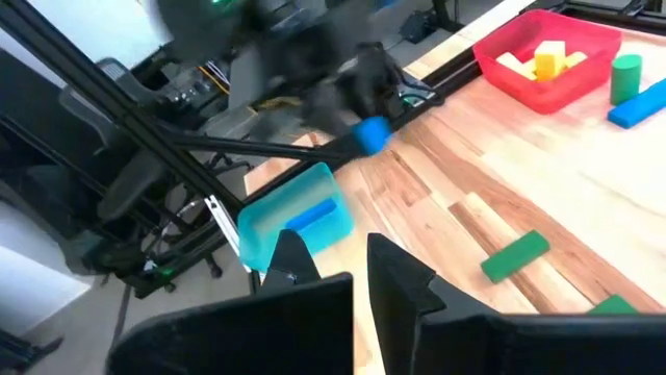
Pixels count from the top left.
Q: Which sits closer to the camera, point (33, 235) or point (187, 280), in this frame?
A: point (187, 280)
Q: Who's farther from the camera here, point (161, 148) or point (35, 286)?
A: point (35, 286)
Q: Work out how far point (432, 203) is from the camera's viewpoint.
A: ~0.50 m
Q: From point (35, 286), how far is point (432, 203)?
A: ~3.16 m
